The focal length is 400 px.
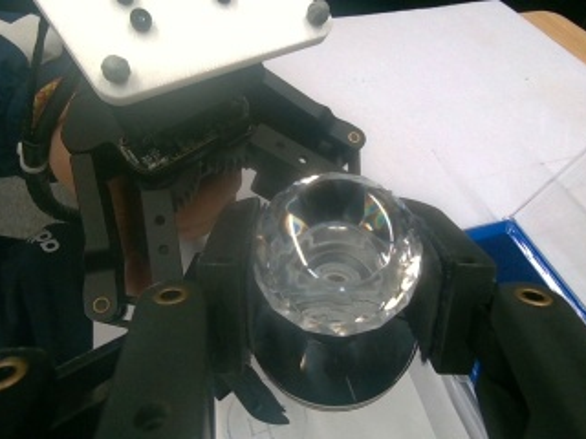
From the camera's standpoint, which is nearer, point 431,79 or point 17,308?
point 17,308

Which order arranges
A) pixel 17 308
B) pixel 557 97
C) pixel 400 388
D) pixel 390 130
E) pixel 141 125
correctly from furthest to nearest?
1. pixel 557 97
2. pixel 390 130
3. pixel 17 308
4. pixel 400 388
5. pixel 141 125

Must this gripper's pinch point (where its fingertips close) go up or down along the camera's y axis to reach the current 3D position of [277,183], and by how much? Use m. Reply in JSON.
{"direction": "up", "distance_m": 0.021}

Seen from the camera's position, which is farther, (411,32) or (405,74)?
(411,32)

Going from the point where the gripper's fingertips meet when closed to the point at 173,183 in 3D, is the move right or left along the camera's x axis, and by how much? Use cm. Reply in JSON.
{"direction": "left", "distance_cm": 5.1}

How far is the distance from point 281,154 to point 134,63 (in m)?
0.07

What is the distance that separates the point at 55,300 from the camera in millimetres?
268

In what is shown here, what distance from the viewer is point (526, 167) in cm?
31.7

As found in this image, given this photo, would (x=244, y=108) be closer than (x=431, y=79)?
Yes

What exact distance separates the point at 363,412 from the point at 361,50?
1.161 feet

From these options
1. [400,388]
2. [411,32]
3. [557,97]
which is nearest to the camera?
[400,388]

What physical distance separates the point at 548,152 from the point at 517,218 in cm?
9.0

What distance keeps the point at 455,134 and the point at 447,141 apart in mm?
14

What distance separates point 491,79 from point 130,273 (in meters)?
0.39

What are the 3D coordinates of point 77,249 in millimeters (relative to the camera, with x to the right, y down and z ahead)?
(-158, 22, 293)

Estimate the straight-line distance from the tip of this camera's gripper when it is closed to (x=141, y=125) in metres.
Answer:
0.07

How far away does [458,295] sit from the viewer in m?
0.07

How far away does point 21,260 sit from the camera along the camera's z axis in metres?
0.29

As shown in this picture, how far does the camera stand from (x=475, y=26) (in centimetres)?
46.3

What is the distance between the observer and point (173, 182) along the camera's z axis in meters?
0.14

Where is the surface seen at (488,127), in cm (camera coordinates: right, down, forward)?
(17.2, -8.1, 34.8)

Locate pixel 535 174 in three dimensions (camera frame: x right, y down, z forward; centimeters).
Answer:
(19.3, -3.6, 31.3)

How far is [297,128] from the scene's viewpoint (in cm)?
15.1

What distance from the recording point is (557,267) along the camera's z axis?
0.26 m

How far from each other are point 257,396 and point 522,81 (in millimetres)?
407

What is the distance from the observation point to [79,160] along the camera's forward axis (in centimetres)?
13.0

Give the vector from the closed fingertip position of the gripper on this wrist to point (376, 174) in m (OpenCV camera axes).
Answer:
(0.054, -0.041, 0.193)
